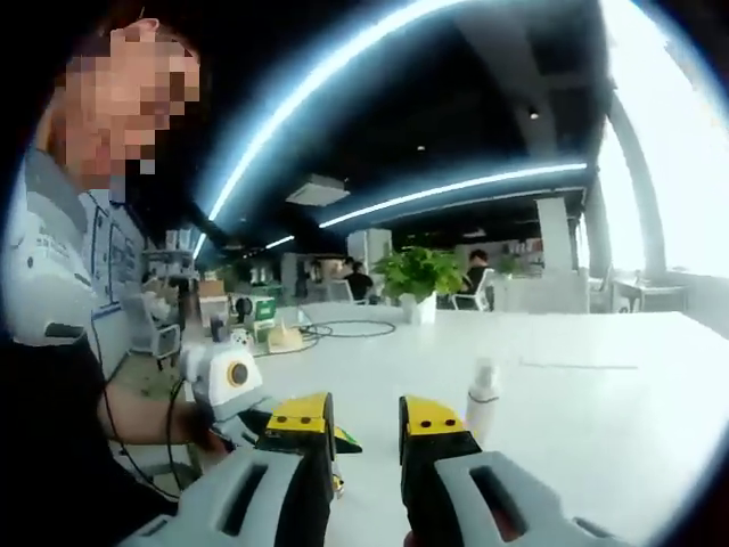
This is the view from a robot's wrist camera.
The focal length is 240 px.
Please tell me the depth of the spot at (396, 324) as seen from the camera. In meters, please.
1.01 m
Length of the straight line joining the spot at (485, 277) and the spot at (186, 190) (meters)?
4.86 m
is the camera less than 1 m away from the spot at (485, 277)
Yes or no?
no
